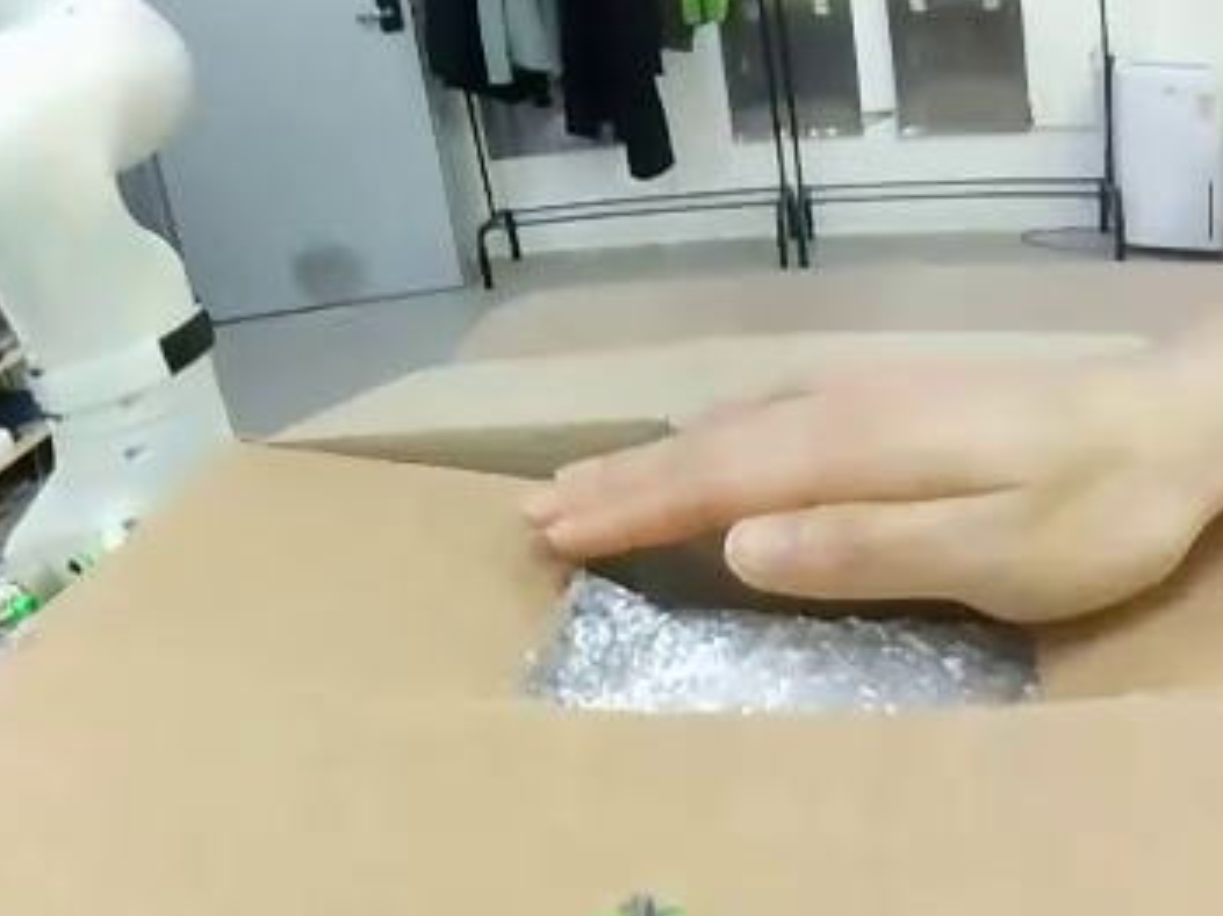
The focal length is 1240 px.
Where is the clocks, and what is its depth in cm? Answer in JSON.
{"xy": [778, 649], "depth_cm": 25.5}
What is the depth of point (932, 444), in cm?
25.3
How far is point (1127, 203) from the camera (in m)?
3.33
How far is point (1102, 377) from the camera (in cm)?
24.8
